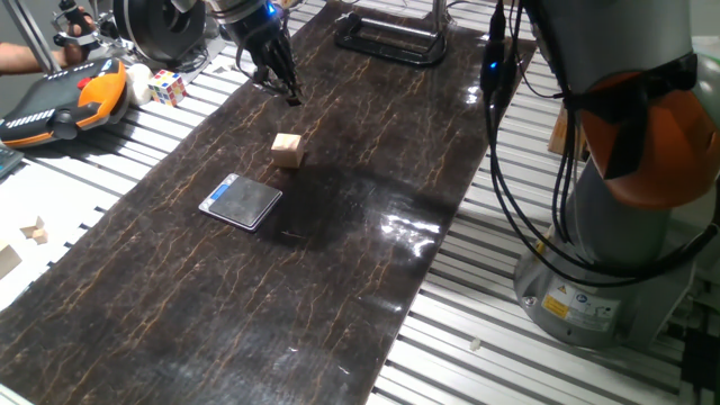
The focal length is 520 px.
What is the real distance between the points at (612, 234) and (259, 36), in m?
0.543
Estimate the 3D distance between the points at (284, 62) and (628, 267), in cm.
56.9
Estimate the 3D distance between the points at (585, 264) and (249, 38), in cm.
55.2
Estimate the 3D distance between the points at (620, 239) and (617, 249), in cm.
1.4
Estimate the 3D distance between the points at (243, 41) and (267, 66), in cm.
5.0
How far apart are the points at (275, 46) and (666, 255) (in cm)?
61.8
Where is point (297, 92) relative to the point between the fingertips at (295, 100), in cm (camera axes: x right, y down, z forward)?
0.4, -1.2, -0.6
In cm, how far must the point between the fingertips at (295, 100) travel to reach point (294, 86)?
2.6
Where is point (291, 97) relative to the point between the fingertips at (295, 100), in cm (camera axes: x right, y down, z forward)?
-0.2, 0.0, -2.6
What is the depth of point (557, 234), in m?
0.705
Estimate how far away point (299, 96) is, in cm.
85.5
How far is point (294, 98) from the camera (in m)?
0.836
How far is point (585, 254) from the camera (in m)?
0.674
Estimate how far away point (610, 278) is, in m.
0.675
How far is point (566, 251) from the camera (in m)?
0.695
